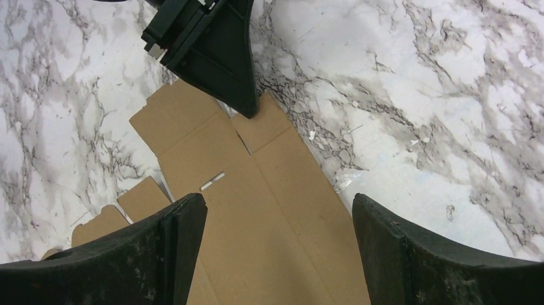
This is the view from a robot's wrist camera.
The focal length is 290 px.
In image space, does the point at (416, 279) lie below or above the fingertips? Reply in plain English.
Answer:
The point at (416, 279) appears below the fingertips in the shot.
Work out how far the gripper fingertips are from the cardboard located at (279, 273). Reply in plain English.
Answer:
Distance from the claw tips to the cardboard located at (279, 273) is estimated at 0.125 m.
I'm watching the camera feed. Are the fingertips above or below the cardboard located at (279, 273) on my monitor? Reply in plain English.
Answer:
The fingertips appear above the cardboard located at (279, 273) in the image.
